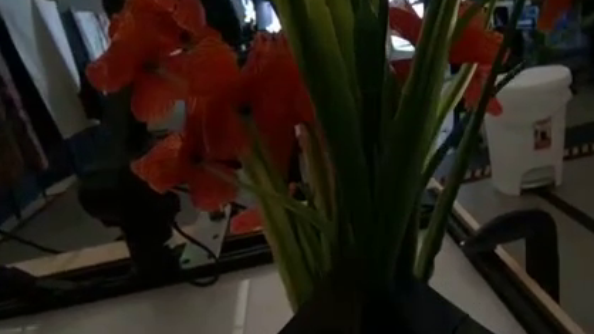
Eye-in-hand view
Operator: Measure how far the spot at pixel (481, 302) and the spot at pixel (461, 229) are from each other. Measure in centimetres. Number only.
Robot: 12.6
Operator: What's the front-to-back distance from the spot at pixel (461, 229) to the spot at pixel (537, 138), relative to the camera in centimetres? Number only.
Robot: 168.7
Operator: need distance the spot at pixel (537, 138) to the spot at pixel (44, 188)
Measure in centimetres. Number only.
Robot: 363.9
Operator: What's the distance from my viewpoint to the spot at pixel (74, 321) in centimetres? Number only.
Robot: 54.2
Operator: What is the depth value of the spot at pixel (374, 259) in centimetres? Number only.
Robot: 9.6
Operator: What depth does the camera see the spot at pixel (44, 188) at in centimetres? Number only.
Robot: 385.9
Operator: Depth to the spot at pixel (481, 302), please. Measure in centimetres. Number only.
Robot: 41.6
Operator: How far does the camera sit from the spot at pixel (455, 293) in centimetres? Number only.
Robot: 43.8
